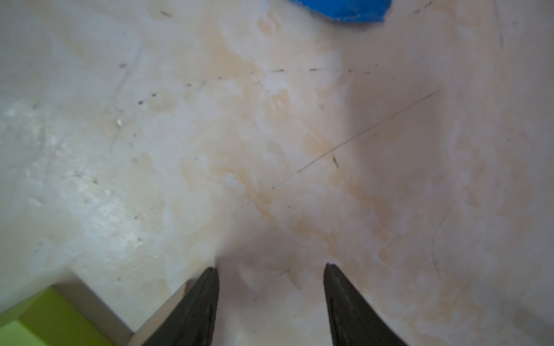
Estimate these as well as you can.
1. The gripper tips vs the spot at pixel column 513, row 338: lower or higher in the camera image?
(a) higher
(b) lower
a
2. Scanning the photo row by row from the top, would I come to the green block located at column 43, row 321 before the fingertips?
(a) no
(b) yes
a
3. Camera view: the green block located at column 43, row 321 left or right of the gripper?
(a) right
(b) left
b
